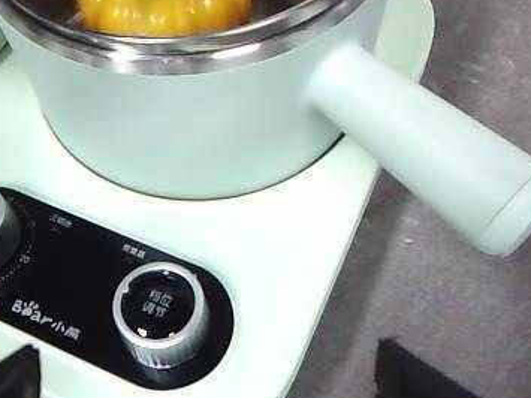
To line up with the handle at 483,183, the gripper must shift right.
